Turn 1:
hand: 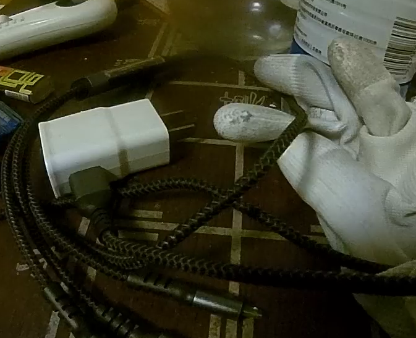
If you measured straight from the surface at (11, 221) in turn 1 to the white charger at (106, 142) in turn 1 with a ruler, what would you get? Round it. 4 cm
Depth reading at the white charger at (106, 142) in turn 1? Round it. 14 cm
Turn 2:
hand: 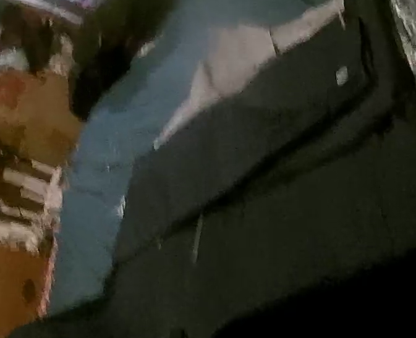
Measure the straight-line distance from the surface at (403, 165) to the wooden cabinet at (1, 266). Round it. 165 cm
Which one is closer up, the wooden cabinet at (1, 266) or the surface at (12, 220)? the wooden cabinet at (1, 266)
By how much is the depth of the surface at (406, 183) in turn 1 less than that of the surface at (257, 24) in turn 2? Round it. 43 cm
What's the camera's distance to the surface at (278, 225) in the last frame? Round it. 28 cm
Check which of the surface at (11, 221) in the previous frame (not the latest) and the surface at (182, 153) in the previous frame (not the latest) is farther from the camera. the surface at (182, 153) in the previous frame (not the latest)
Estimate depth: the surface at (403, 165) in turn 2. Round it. 23 cm
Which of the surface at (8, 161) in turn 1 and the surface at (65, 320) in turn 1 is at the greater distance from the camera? the surface at (8, 161) in turn 1
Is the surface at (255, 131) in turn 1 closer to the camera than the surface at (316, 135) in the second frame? yes
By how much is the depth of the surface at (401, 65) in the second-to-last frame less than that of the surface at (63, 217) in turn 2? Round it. 84 cm
